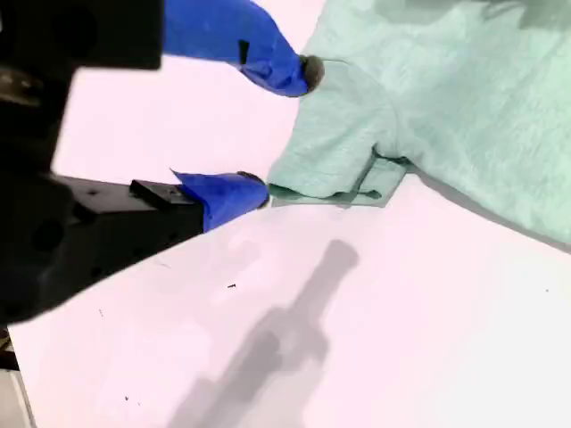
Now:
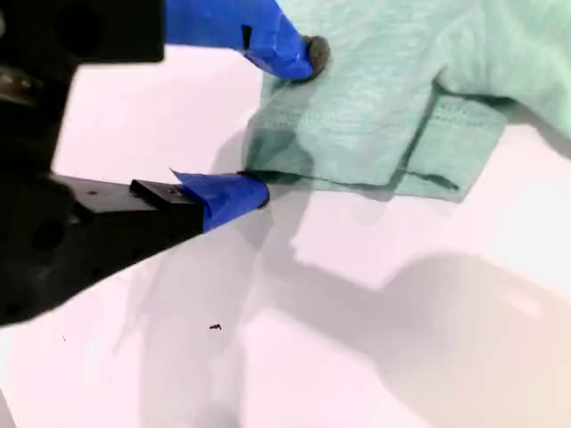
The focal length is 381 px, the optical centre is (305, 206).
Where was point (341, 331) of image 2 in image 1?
[307, 278]
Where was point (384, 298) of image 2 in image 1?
[332, 257]
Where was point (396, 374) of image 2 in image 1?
[334, 295]
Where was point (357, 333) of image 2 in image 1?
[316, 278]
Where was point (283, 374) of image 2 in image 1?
[269, 308]
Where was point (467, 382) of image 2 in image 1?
[367, 291]
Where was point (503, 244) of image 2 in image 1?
[389, 225]
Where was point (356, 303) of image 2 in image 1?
[317, 262]
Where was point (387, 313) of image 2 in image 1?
[333, 265]
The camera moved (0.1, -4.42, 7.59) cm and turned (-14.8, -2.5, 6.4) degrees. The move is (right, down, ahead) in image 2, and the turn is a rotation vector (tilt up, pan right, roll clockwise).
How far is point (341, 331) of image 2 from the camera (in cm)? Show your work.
In image 1: (307, 278)
Lens distortion: too large to triangulate
Depth: about 9.7 cm
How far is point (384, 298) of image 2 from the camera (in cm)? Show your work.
In image 1: (332, 257)
Lens distortion: too large to triangulate
Depth: about 9.1 cm
